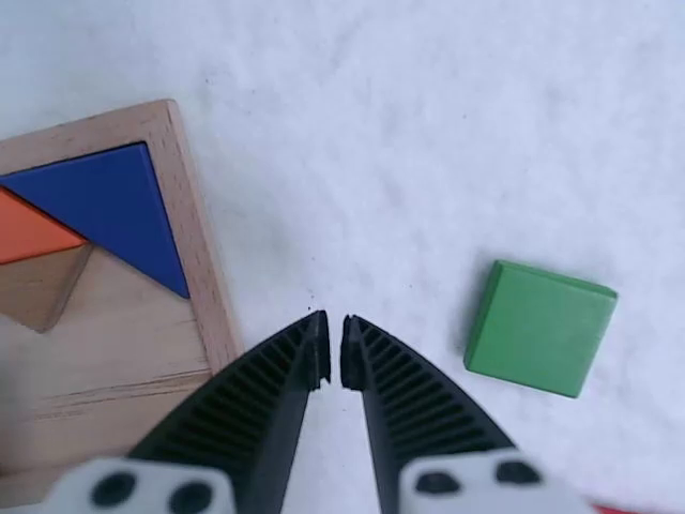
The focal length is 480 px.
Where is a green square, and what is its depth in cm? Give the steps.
Pixel: (542, 329)
Endpoints: (475, 312), (599, 345)
Span in pixels = sqrt((599 - 475)^2 + (345 - 312)^2) = 128 px
Real span: about 3.7 cm
Depth = focal length * real span / span in pixels = 480 * 3.7 / 128 = 13.9 cm
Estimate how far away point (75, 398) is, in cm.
16.7
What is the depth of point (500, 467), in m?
0.08
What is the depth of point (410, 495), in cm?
7.1
